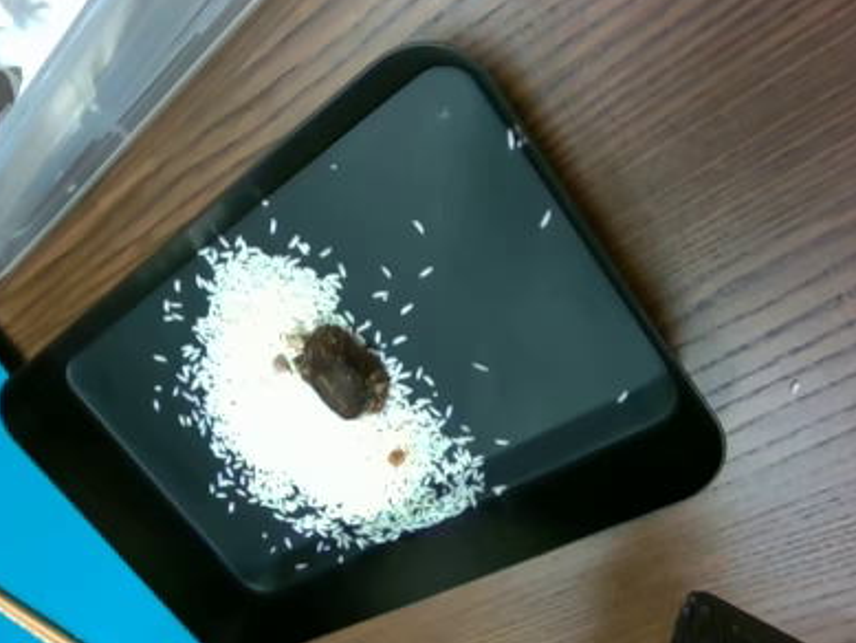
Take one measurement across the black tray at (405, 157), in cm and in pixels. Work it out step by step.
Actual span ≈ 19.6 cm
Edge pixels: (216, 204), (466, 580)
Apparent span = √((466 - 216)² + (580 - 204)²) = 452 px
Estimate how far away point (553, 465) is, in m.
0.309
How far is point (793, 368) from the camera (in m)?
0.264
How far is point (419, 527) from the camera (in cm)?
34.4
